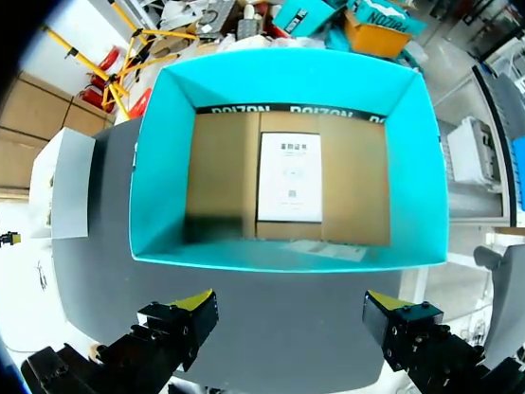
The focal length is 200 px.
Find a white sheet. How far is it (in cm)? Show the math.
Pixel: (291, 177)
Edge pixels: (259, 176), (321, 178)
Size in the image = sqrt((321 - 259)**2 + (178 - 176)**2) = 62 px
Real size ~ 11.1 cm
Depth = focal length * real size / size in the image = 200 * 11.1 / 62 = 35.8 cm
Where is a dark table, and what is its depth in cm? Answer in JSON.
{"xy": [271, 350], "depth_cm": 35.2}
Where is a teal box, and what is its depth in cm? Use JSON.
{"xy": [271, 254], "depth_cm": 23.6}
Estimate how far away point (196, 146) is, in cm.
33.9
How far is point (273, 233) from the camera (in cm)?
34.7
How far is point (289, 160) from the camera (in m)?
0.346
